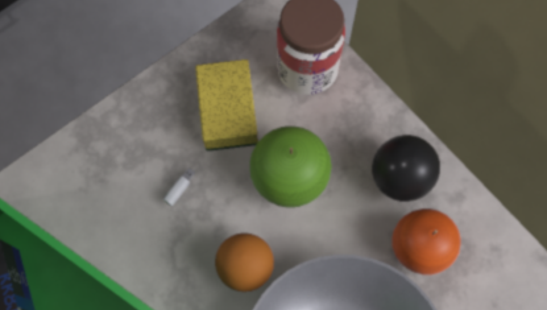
What's the camera's distance to the ball located at (406, 168)? Give it in millimetres.
Answer:
580 millimetres
Which of these two is further from the camera: the spot at pixel (8, 269), the spot at pixel (463, 155)?
Answer:
the spot at pixel (463, 155)
If I'm looking through this camera, how far away is the spot at pixel (202, 54)? Give it in millimetres.
Answer:
700 millimetres
Identify the one closer to the camera: the spot at pixel (467, 137) or the spot at pixel (451, 223).
Answer:
the spot at pixel (451, 223)
Tell me the distance between the camera and the spot at pixel (152, 46). Give it in millimetres.
Answer:
1462 millimetres
The ball located at (406, 168) to the spot at pixel (152, 46), how far? Give it in millimetres.
Answer:
1007 millimetres
